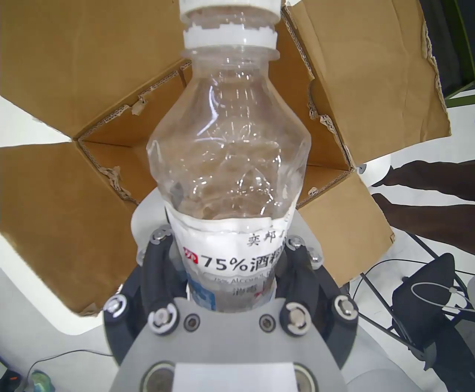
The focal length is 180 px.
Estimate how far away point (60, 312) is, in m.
0.413
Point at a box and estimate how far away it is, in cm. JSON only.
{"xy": [99, 71], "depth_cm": 16.2}
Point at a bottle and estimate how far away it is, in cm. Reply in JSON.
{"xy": [228, 154], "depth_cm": 6.8}
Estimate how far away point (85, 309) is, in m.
0.131
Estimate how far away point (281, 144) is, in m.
0.070
